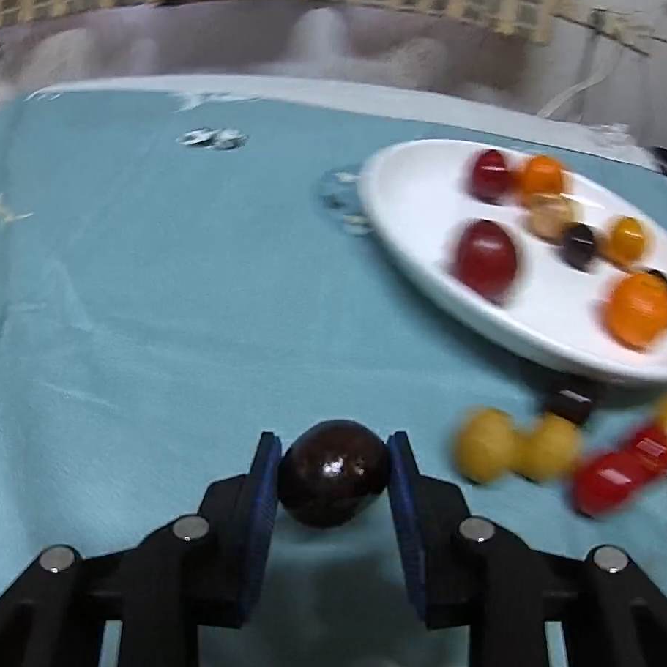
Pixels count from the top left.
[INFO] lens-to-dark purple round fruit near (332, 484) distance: 10.1 centimetres.
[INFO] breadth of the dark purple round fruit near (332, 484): 3.0 centimetres.
